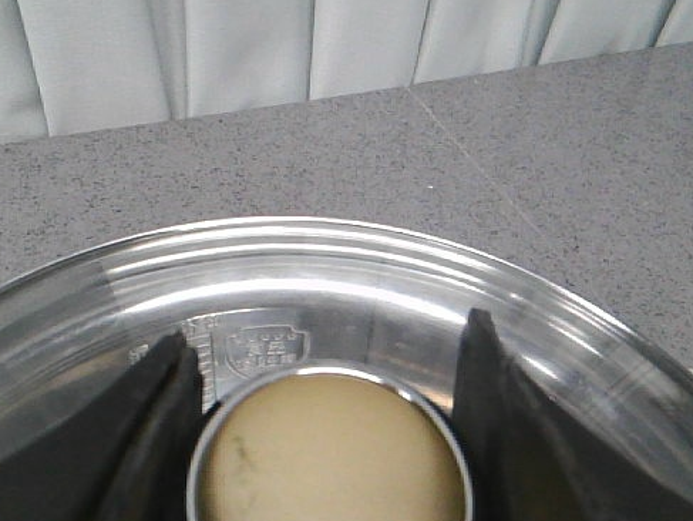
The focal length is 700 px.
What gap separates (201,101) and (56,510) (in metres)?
0.461

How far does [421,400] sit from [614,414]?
103mm

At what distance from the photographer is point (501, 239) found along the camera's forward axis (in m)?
0.440

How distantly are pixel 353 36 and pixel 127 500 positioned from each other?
47.7cm

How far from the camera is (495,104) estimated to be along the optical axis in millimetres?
562

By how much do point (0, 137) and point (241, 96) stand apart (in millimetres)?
165

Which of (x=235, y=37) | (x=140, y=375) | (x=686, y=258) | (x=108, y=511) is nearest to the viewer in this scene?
(x=108, y=511)

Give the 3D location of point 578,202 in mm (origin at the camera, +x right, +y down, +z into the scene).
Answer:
(158, -39, 476)

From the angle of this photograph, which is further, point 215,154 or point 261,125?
point 261,125

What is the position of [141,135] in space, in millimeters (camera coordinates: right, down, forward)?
(-143, -87, 484)

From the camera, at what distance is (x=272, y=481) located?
0.098m

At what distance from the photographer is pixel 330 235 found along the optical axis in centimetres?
21.6

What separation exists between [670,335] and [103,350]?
32.0cm

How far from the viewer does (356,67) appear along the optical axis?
54.0 centimetres

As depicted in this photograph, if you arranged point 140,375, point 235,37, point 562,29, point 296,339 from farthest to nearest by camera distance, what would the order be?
point 562,29
point 235,37
point 296,339
point 140,375

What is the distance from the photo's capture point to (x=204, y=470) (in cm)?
10.0

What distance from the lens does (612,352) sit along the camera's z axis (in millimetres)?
193

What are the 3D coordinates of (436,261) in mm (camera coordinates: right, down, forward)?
(27, 0, 210)

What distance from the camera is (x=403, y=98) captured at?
55.4cm

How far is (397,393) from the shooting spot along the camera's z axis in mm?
111

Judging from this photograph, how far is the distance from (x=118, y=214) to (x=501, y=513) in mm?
366

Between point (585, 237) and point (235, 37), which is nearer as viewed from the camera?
point (585, 237)

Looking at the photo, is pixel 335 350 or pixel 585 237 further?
pixel 585 237
